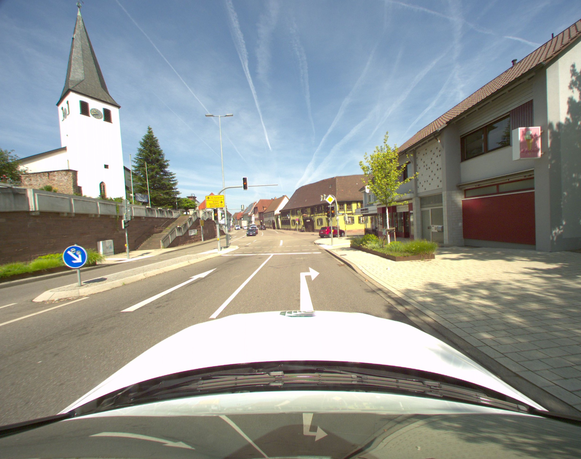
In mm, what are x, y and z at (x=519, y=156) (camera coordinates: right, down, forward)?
(8071, -2526, 7790)

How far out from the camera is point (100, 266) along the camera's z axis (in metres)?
12.7

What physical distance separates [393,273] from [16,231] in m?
19.0

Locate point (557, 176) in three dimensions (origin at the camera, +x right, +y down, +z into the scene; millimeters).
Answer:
(9297, -1806, 7676)

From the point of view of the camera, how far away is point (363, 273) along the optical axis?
7020 mm

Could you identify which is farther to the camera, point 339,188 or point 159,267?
point 339,188

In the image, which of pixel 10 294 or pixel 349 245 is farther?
pixel 349 245

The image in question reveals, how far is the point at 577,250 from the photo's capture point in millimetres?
6985

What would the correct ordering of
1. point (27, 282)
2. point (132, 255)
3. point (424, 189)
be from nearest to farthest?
point (27, 282), point (424, 189), point (132, 255)

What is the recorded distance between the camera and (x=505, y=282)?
4.89m

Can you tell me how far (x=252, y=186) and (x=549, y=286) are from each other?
16.4m

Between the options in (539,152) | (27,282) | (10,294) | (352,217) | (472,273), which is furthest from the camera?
(352,217)

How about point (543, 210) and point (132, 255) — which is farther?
point (132, 255)

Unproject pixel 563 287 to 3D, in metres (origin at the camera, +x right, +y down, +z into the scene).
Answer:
(5.28, 1.15, 4.27)

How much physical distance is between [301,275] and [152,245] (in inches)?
926

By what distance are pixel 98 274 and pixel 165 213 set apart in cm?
2280

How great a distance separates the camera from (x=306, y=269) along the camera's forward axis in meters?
8.19

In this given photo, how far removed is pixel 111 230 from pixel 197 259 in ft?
47.0

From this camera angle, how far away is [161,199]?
3679cm

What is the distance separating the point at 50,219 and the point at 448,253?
73.8 ft

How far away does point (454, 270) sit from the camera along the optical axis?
6.30m

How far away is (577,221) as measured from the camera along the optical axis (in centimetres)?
777

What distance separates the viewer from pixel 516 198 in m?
8.06
